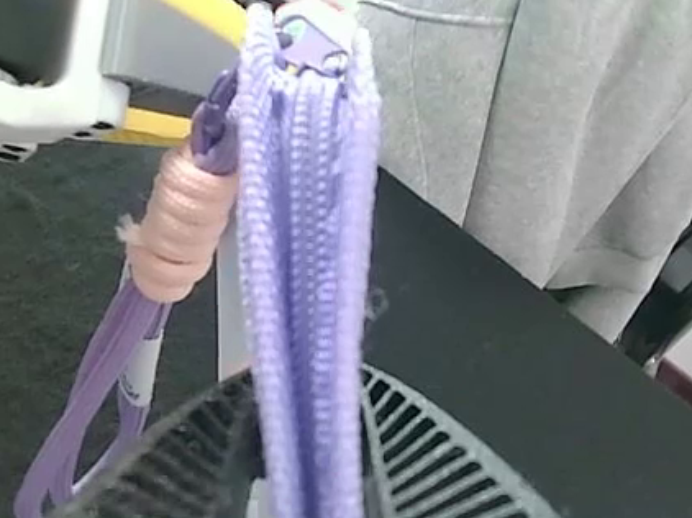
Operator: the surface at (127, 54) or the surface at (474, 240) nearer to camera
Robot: The surface at (127, 54)
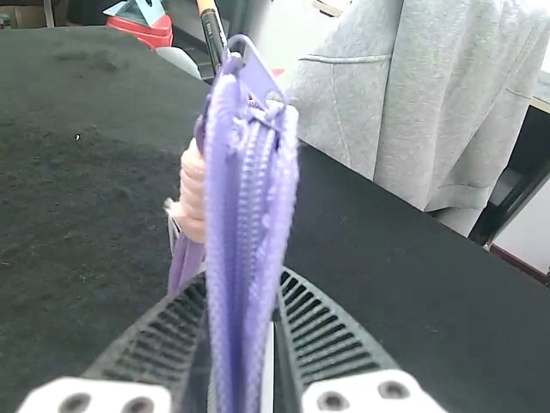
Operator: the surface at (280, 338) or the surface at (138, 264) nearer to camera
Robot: The surface at (280, 338)
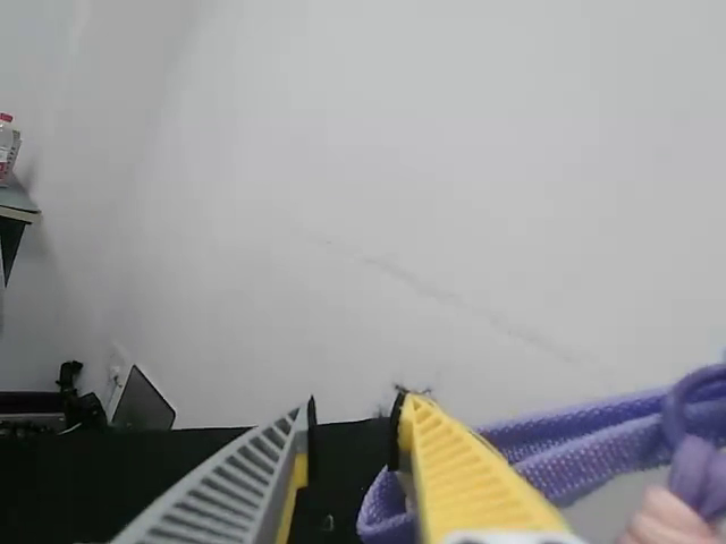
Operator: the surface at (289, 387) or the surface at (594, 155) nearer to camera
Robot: The surface at (594, 155)
